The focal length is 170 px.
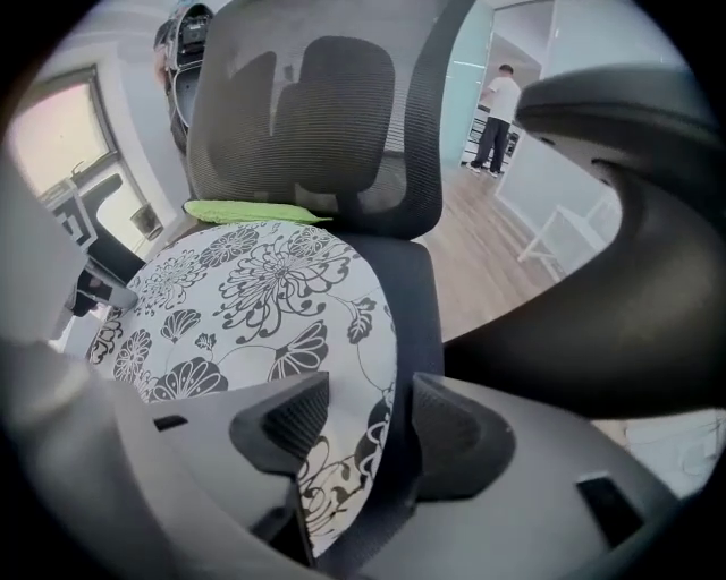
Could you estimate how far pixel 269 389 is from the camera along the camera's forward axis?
7.3cm

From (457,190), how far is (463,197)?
5.45 inches

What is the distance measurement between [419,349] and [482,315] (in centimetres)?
71.4

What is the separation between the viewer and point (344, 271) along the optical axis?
161mm

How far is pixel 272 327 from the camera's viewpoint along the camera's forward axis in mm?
133

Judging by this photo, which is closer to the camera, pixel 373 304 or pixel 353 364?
pixel 353 364

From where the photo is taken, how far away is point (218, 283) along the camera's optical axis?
16.6cm

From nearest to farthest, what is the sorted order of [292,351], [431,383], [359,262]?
1. [431,383]
2. [292,351]
3. [359,262]

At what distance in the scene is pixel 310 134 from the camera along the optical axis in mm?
182

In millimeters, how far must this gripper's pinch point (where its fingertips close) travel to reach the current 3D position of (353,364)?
3

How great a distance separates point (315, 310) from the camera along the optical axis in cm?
13.9

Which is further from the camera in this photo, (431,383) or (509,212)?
(509,212)

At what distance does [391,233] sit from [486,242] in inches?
40.66

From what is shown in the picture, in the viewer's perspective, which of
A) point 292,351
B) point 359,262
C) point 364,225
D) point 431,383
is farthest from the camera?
point 364,225

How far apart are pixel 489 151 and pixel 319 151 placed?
2884 millimetres

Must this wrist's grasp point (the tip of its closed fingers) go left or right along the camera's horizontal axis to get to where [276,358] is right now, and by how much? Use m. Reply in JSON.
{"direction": "left", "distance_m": 0.061}

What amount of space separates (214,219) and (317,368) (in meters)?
0.35

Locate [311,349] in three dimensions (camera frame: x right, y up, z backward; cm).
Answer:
(-3.9, -4.5, -11.9)

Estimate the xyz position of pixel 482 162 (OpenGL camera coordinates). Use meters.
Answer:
(1.672, 1.786, -1.812)

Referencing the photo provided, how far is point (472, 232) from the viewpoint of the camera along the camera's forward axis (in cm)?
100.6

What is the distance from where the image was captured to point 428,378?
3.86 inches

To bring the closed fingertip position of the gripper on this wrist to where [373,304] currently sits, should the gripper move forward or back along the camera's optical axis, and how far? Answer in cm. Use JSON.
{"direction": "forward", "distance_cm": 2.8}

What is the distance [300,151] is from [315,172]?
0.04 metres

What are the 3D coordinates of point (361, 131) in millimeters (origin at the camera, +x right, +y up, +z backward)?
(-4, 199, -173)

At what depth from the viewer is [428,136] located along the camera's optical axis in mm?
159

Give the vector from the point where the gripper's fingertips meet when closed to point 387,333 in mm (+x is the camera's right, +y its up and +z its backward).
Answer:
(23, 21, -12)

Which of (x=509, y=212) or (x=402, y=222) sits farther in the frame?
(x=509, y=212)
